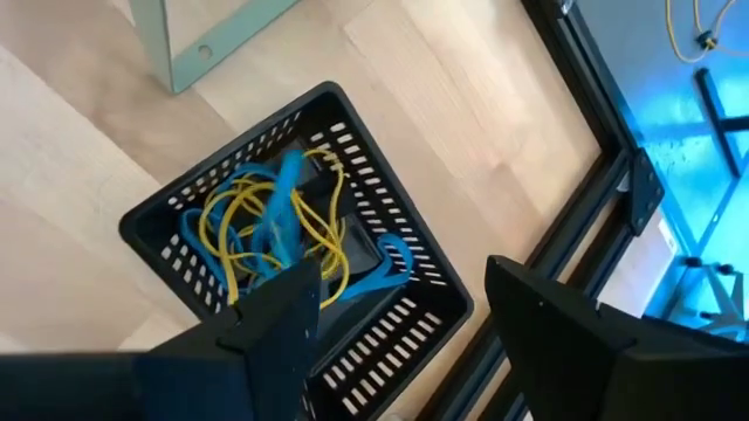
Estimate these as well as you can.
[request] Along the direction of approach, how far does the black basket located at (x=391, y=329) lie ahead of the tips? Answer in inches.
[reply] About 4.1 inches along the axis.
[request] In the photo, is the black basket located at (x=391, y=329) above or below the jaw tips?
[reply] In the photo, the black basket located at (x=391, y=329) is below the jaw tips.
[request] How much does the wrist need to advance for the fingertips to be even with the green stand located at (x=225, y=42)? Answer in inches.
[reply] It's 5.1 inches.
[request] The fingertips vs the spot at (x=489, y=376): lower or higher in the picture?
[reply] In the picture, the fingertips appear higher than the spot at (x=489, y=376).
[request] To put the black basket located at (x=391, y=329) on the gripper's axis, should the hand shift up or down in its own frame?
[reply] It's down.
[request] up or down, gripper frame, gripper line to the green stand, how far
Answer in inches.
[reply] Around 2.7 inches up, I think.
